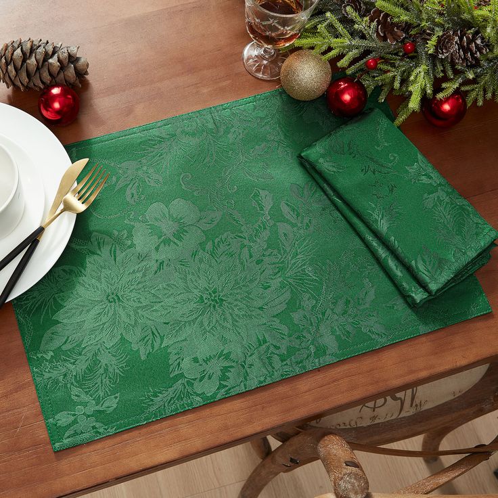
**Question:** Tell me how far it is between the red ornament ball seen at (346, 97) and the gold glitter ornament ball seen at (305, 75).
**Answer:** That's roughly 5.4cm.

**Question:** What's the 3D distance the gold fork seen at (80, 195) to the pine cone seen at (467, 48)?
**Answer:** The distance is about 46.0cm.

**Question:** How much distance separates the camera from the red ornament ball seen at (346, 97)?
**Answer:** Roughly 89.4cm.

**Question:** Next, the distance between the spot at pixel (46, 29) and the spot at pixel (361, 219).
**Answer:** I get 43.4cm.

